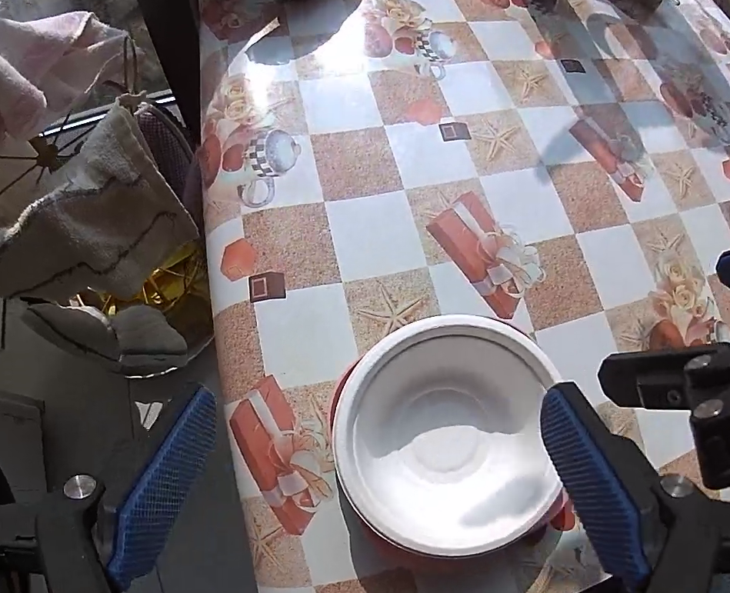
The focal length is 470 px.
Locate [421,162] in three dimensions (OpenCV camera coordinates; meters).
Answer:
(0.045, -0.107, 0.366)

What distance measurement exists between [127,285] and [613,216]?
1.583 feet

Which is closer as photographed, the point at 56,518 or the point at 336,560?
the point at 56,518

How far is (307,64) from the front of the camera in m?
0.395

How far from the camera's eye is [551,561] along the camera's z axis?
26.6 centimetres

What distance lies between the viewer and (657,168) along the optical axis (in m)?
0.378

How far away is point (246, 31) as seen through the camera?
0.404m

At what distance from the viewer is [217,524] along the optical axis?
757 mm

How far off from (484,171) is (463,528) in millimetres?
267

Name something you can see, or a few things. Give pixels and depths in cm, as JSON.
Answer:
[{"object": "red plate", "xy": [343, 410], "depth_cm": 23.6}, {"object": "table", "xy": [390, 169], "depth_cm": 36.3}, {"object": "white bowl", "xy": [445, 442], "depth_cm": 27.4}]

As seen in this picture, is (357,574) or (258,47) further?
(258,47)

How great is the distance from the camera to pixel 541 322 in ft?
1.066

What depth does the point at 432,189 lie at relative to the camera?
35.8cm

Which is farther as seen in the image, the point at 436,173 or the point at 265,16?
the point at 265,16

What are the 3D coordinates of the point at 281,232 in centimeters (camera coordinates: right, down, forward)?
(-6.0, -4.5, 33.3)

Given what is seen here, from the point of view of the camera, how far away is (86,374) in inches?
32.24

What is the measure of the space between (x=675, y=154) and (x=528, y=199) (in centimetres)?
19.4

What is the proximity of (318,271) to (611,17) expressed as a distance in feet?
1.598
